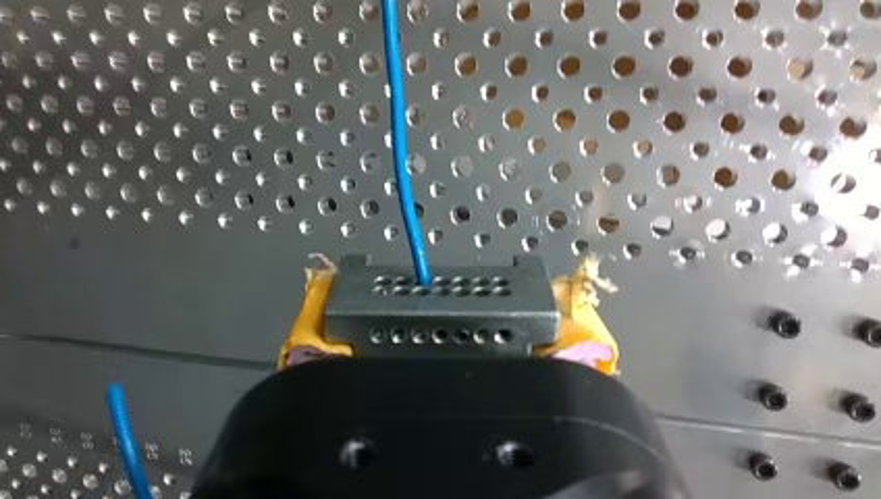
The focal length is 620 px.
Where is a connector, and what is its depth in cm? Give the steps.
Pixel: (437, 296)
Edge pixels: (327, 304), (555, 304)
Span in the image = 555 - 327 = 228 px
True span ~ 4.3 cm
Depth = focal length * true span / span in the image = 620 * 4.3 / 228 = 11.7 cm
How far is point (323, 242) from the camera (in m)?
0.277
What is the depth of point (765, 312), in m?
0.239
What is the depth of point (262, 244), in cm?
28.5
